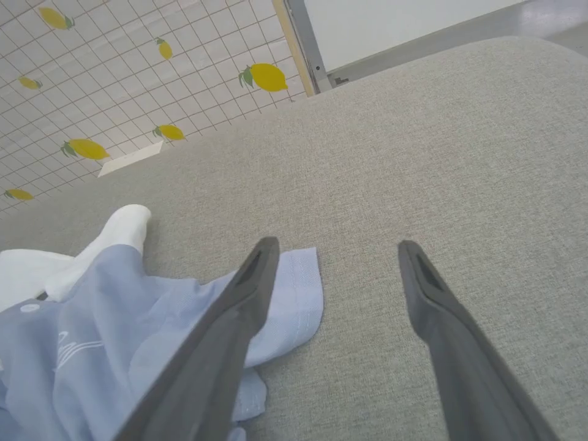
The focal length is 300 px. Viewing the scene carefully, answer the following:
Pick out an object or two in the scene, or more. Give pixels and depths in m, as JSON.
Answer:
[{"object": "lemon-patterned tiled wall", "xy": [89, 73], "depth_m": 0.792}, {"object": "garment", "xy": [89, 343], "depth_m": 0.202}]

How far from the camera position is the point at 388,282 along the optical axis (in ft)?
0.63

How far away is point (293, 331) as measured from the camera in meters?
0.18

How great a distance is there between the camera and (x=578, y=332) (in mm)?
141

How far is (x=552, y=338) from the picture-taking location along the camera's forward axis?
144 millimetres

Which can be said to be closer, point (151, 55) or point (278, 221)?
point (278, 221)

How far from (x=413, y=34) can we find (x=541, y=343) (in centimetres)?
102.9

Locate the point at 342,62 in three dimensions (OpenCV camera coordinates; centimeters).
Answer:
(15.9, -51.2, 96.0)

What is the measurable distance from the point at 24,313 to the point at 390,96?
0.36m

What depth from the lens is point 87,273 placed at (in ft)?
0.78

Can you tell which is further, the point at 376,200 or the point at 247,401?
the point at 376,200

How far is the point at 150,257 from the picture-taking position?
285 millimetres

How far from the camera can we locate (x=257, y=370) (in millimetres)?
189

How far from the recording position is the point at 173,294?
22.8 centimetres

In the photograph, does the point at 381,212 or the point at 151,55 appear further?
the point at 151,55

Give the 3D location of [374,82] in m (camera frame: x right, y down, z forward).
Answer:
(0.095, -0.161, 0.344)

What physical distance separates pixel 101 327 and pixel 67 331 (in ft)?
0.07

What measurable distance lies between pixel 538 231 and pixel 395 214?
0.301ft
